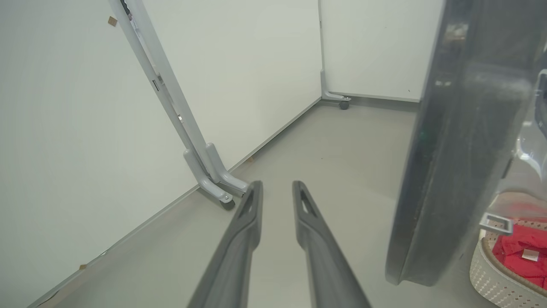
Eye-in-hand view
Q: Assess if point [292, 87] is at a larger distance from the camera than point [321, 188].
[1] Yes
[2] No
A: [1] Yes
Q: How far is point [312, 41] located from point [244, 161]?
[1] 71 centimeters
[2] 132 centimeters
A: [1] 71 centimeters
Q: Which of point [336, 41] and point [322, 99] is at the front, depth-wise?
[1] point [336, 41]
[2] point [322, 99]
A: [1] point [336, 41]
